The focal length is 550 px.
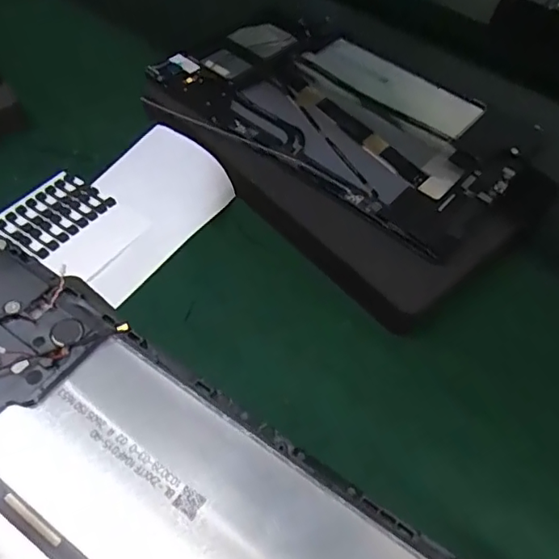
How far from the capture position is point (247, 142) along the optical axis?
34.4 cm

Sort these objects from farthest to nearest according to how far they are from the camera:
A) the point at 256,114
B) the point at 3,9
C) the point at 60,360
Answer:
the point at 3,9 → the point at 256,114 → the point at 60,360

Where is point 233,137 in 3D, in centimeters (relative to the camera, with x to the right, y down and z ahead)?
(-2.9, -9.0, 34.6)

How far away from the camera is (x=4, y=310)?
184mm

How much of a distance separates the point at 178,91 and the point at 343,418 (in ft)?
0.815

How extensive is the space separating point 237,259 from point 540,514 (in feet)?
0.634

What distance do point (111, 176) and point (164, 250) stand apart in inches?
2.61

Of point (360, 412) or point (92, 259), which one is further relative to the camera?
point (92, 259)

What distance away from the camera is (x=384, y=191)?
1.090 feet

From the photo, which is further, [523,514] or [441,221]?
[441,221]

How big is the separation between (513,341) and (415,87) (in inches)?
8.09

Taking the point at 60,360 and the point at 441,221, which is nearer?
the point at 60,360

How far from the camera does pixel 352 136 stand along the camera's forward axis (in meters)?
0.356

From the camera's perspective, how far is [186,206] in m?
0.320

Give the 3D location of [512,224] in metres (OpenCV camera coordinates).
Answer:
(0.137, -0.033, 0.321)

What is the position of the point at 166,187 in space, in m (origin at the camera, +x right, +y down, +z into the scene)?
(-0.067, -0.054, 0.323)

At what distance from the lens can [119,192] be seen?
12.78 inches

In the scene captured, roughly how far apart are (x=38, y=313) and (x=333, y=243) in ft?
0.542

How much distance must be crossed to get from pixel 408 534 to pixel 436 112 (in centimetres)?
30.9

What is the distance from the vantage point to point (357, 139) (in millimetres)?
355

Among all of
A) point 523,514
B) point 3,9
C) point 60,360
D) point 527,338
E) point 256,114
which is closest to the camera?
point 60,360

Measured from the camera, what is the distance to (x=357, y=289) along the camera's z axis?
0.963ft

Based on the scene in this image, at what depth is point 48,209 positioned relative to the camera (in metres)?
0.314
